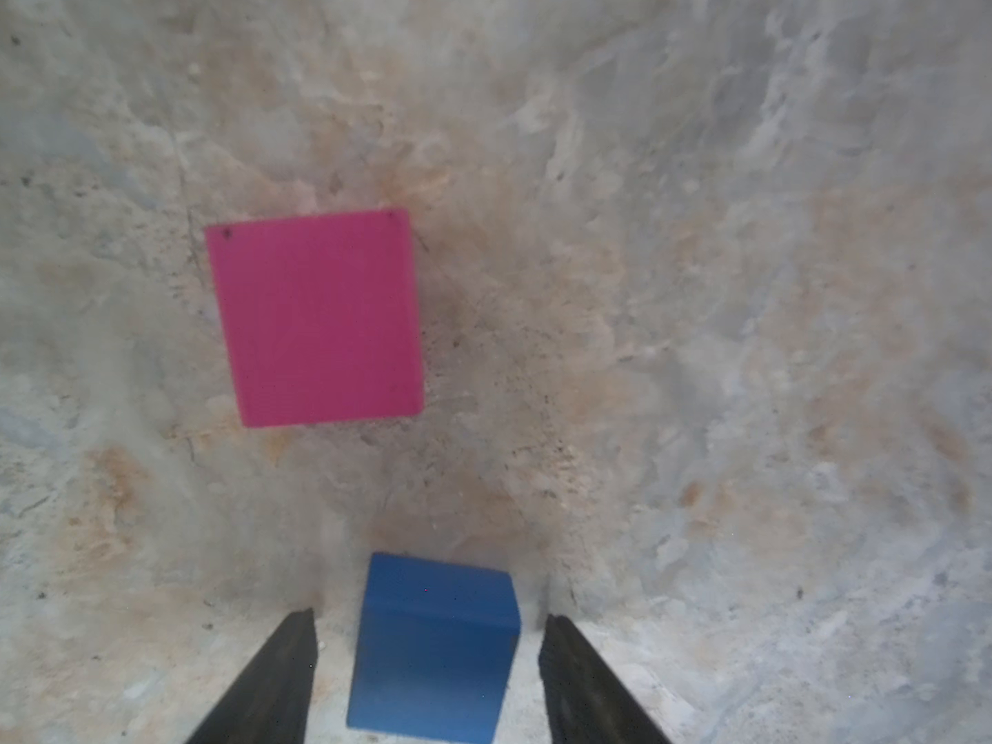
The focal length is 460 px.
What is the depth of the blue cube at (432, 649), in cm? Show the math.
Real span ≈ 2.9 cm
Edges: (357, 639), (512, 661)
Span in pixels = √((512 - 357)² + (661 - 639)²) = 157 px
Distance = focal length × real span / span in pixels = 460 × 2.9 / 157 = 8.5 cm
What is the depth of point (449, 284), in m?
0.083
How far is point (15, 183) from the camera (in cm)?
8.0
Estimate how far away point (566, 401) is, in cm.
8.9
